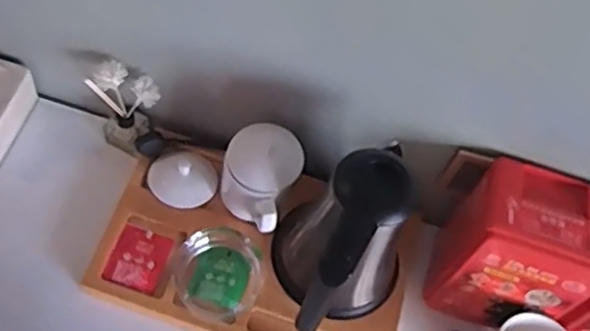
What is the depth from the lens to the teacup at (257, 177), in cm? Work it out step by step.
Edges: (279, 125), (236, 217)
Real size parallel to the image plane ≈ 12.1 cm
Size in pixels = sqrt((279 - 236)^2 + (217 - 125)^2) = 102 px
Focal length ≈ 690 px
Distance = focal length * real size / size in pixels = 690 * 12.1 / 102 = 81.9 cm
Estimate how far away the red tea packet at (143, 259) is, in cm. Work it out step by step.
Edges: (149, 230), (127, 288)
Real size parallel to the image plane ≈ 7.5 cm
Size in pixels = sqrt((149 - 127)^2 + (288 - 230)^2) = 62 px
Distance = focal length * real size / size in pixels = 690 * 7.5 / 62 = 83.5 cm
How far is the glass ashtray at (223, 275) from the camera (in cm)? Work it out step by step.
Edges: (217, 227), (217, 324)
Real size parallel to the image plane ≈ 11.4 cm
Size in pixels = 324 - 227 = 97 px
Distance = focal length * real size / size in pixels = 690 * 11.4 / 97 = 81.1 cm
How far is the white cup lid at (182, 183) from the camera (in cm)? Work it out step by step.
Edges: (146, 180), (218, 180)
Real size parallel to the image plane ≈ 9.2 cm
Size in pixels = 218 - 146 = 72 px
Distance = focal length * real size / size in pixels = 690 * 9.2 / 72 = 88.2 cm
